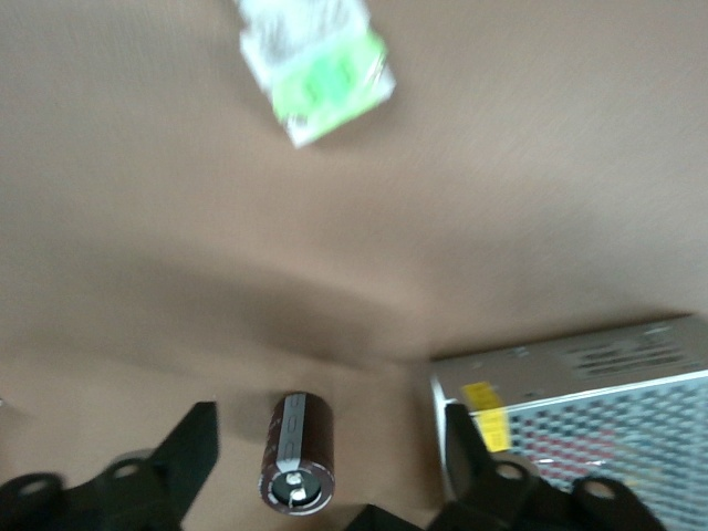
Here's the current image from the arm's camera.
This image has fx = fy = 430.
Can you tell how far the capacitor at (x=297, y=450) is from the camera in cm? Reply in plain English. Its depth is about 16.9 centimeters.
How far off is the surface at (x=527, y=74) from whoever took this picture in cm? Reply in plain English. About 16.1 centimeters.
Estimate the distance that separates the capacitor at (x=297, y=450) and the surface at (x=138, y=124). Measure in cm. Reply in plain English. It's about 13.9 centimeters.
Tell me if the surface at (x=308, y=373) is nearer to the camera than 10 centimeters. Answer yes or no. No
